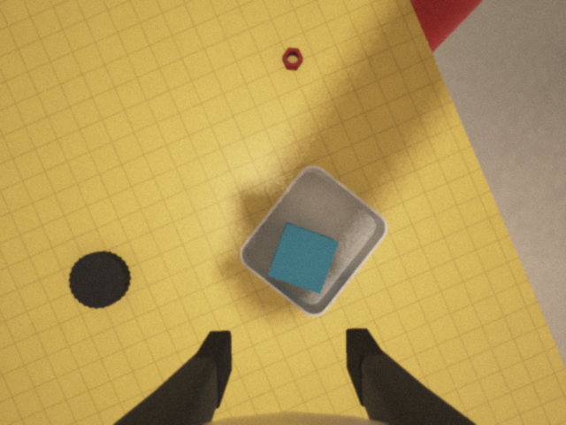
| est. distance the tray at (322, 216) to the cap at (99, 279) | 24 cm |
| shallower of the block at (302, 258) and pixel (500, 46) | the block at (302, 258) |
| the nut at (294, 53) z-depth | 33 cm |
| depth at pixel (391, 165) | 34 cm |
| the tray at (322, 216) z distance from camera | 34 cm |
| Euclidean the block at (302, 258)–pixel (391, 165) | 15 cm |
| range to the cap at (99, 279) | 33 cm |
